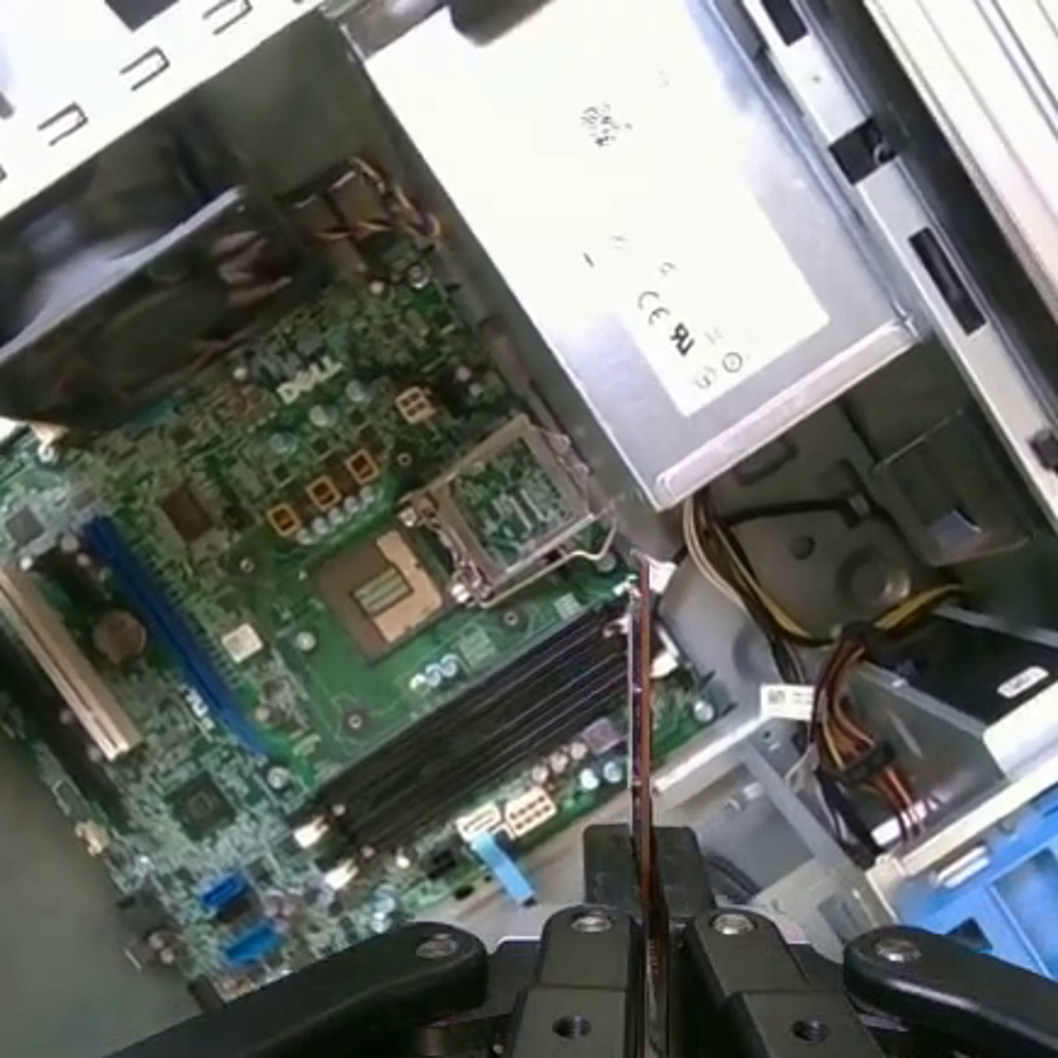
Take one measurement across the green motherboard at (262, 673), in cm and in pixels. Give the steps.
Real size ≈ 24.8 cm
Edge pixels: (61, 806), (577, 467)
Apparent size = √((577 − 61)² + (806 − 467)²) = 617 px
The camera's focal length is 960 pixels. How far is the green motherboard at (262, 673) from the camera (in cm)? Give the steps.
Depth = focal length × real size / apparent size = 960 × 24.8 / 617 = 38.6 cm
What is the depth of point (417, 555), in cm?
37.7
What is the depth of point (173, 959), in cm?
38.8
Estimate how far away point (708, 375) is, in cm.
23.4
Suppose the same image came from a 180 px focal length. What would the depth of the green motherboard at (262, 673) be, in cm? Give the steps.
Depth = focal length × real size / apparent size = 180 × 24.8 / 617 = 7.2 cm
